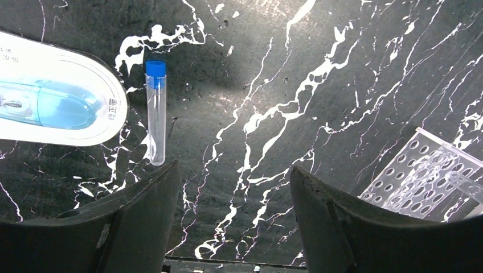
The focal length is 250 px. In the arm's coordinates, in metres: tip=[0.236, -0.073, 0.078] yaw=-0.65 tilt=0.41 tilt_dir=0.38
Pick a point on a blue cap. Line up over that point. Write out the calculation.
Blue cap: at (155, 65)
Going straight down, the gripper lands at: (217, 122)
Offset right in the image ≈ -0.041 m
Offset up in the image ≈ 0.051 m
Image right, in the arm's axes = (cos(yaw), sin(yaw)) = (cos(-0.65), sin(-0.65)) = (0.796, -0.605)
Image up, in the arm's axes = (-sin(yaw), cos(yaw)) = (0.605, 0.796)
Move = offset right × image right + offset up × image up = -0.041 × (0.796, -0.605) + 0.051 × (0.605, 0.796) = (-0.002, 0.065) m
Target = tip + move = (0.236, -0.073) + (-0.002, 0.065) = (0.234, -0.008) m
Length of the move = √((-0.002)² + 0.065²) = 0.065 m
Lined up to begin with (within 0.02 m)? 0.065 ≥ 0.02, so no
